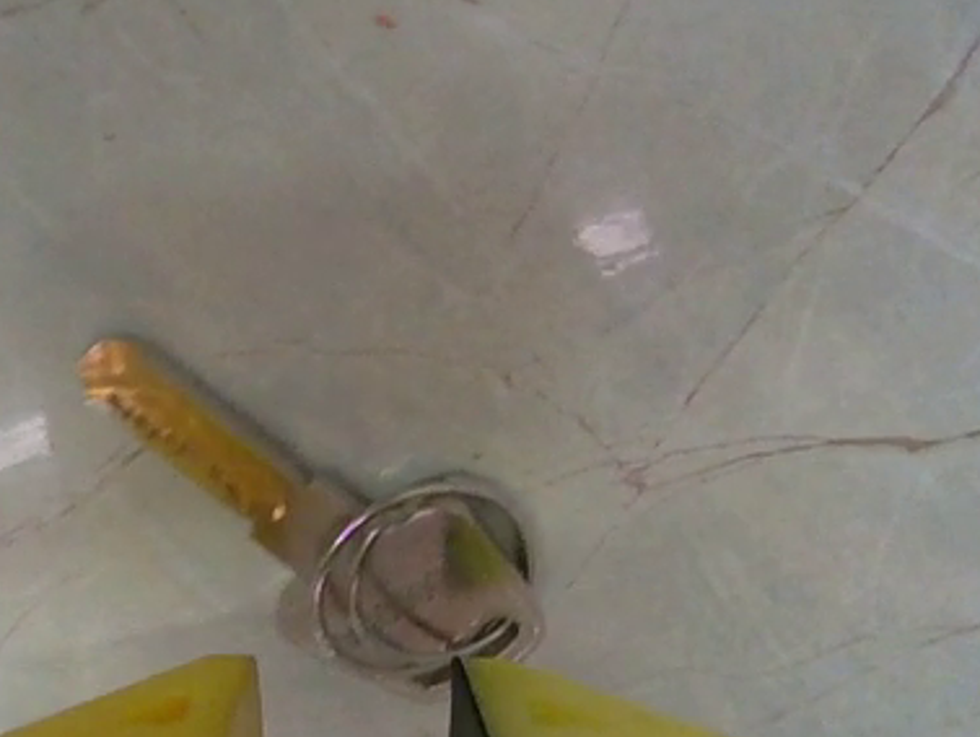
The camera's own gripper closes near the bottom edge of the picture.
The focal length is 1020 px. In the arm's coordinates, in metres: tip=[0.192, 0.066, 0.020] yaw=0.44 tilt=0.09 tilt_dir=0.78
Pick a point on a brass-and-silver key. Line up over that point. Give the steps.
Brass-and-silver key: at (410, 579)
Where the gripper would land: (349, 630)
Gap right in the image ~ 0.006 m
Gap up in the image ~ 0.006 m
Image right, in the arm's axes = (cos(yaw), sin(yaw)) = (cos(0.44), sin(0.44)) = (0.905, 0.426)
Image up, in the arm's axes = (-sin(yaw), cos(yaw)) = (-0.426, 0.905)
Move = gap right * image right + gap up * image up = 0.006 * (0.905, 0.426) + 0.006 * (-0.426, 0.905) = (0.003, 0.008) m
Target = tip + move = (0.192, 0.066) + (0.003, 0.008) = (0.195, 0.074) m
Distance to move = sqrt(0.003**2 + 0.008**2) = 0.009 m
Already lined up (within 0.02 m)? 0.009 < 0.02, so yes
